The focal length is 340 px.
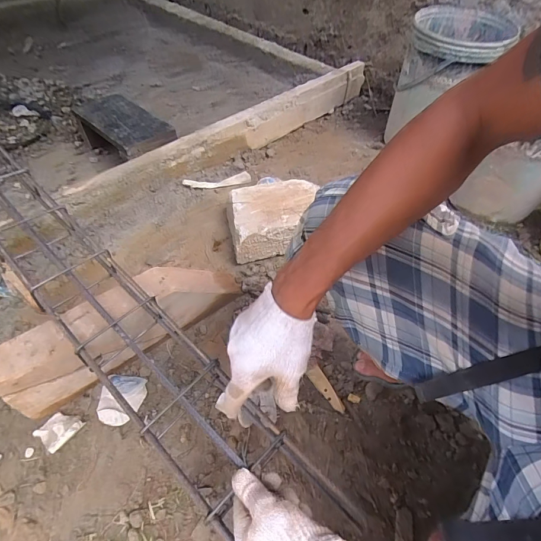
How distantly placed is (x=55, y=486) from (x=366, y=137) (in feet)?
4.566

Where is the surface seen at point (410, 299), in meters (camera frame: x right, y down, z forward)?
(0.164, 0.036, 0.402)

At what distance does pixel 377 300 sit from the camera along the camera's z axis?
0.410 meters

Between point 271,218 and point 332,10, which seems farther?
point 332,10

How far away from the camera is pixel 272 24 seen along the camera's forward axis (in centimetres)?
163.8

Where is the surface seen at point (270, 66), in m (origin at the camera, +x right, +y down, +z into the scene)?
(-0.001, -0.914, 1.640)

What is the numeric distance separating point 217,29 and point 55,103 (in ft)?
2.668

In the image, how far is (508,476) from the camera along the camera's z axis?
34.1 cm

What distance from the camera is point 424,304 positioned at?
396mm

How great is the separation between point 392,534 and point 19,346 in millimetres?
680

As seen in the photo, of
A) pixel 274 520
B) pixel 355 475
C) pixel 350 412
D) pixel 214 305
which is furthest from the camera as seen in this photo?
pixel 214 305

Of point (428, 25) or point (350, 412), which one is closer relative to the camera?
point (350, 412)

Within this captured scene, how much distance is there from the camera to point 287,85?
1.605 m

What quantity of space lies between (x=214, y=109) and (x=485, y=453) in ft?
5.199

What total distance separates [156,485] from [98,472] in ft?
0.341

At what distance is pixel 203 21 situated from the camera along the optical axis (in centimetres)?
172.9

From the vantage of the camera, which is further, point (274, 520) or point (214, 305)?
point (214, 305)

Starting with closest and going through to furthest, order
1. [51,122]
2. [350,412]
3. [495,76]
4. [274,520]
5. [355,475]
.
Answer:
1. [495,76]
2. [274,520]
3. [355,475]
4. [350,412]
5. [51,122]

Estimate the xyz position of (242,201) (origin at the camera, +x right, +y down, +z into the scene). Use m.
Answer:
(-0.073, -0.174, 0.911)

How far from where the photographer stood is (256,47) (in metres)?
1.667

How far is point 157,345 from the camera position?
2.349 ft

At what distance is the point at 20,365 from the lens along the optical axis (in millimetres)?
521

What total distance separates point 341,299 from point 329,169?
877 millimetres
